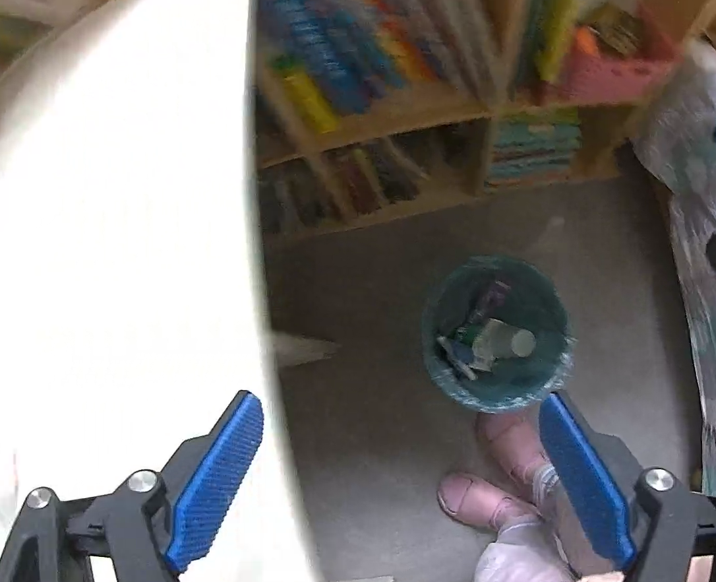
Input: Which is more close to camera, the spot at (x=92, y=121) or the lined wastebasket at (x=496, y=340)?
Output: The spot at (x=92, y=121) is closer.
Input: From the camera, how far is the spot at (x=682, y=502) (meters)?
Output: I'd say 0.051 m.
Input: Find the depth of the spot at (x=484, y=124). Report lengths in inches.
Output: I'd say 24.1 in.
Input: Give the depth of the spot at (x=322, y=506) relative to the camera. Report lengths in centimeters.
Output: The depth is 82.8 cm.
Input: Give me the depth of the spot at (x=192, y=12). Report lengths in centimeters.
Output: 19.4 cm.
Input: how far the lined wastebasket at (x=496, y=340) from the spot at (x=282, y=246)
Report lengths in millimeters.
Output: 520 mm
